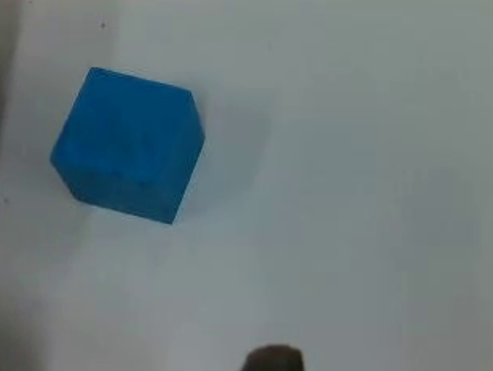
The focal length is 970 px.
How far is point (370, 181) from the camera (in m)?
0.473
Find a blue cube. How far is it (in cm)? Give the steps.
Pixel: (130, 143)
Edge pixels: (65, 128), (194, 161)
Size in pixels = √((194 − 65)² + (161 − 128)²) = 133 px
Real size ≈ 6.3 cm
Distance from the camera = focal length × real size ÷ size in pixels = 970 × 6.3 ÷ 133 = 45.9 cm
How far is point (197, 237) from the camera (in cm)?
45.9
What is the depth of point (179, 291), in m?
0.447
